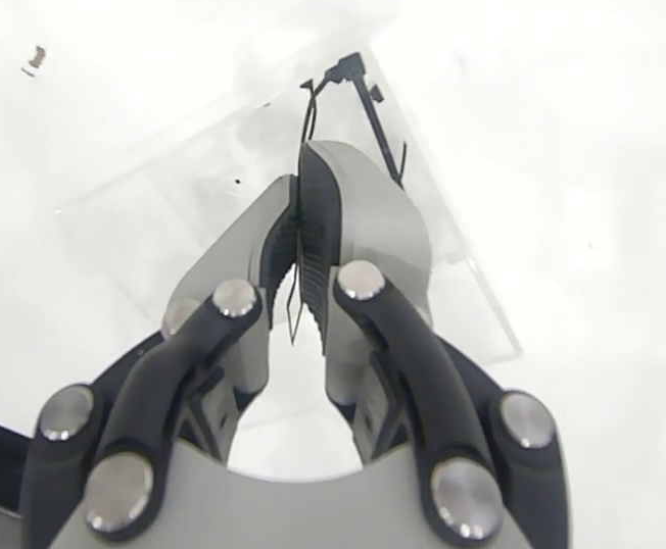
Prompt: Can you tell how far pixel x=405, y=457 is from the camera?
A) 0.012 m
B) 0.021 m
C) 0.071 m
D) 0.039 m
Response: C) 0.071 m

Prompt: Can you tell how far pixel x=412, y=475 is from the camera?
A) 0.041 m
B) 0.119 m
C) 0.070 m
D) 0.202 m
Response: C) 0.070 m

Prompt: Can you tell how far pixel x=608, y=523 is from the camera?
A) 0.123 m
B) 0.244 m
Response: B) 0.244 m

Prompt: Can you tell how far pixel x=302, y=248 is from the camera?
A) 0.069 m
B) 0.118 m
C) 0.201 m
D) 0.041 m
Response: B) 0.118 m

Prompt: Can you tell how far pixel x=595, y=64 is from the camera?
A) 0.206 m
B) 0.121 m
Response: B) 0.121 m

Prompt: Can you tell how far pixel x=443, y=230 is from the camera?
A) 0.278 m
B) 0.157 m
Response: B) 0.157 m

